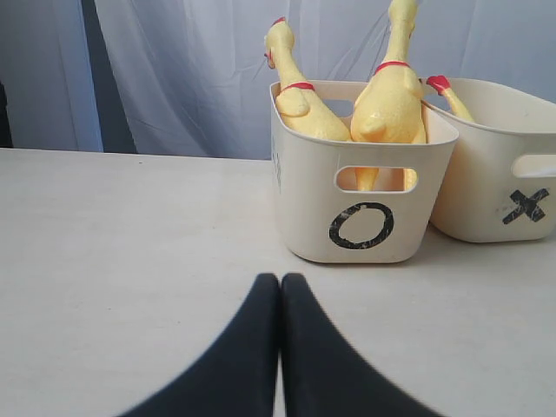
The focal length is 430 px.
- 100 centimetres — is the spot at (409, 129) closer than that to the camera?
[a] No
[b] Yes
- b
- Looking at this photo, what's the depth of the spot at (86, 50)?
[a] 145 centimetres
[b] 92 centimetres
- b
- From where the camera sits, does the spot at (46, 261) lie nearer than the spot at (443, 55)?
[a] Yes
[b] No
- a
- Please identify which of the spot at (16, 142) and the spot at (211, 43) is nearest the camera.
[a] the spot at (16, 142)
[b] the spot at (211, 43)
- b
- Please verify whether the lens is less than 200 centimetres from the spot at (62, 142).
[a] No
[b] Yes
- b
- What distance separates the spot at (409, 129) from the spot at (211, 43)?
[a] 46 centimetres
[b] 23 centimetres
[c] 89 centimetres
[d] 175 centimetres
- a
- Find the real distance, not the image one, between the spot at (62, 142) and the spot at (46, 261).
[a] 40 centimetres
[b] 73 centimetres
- b
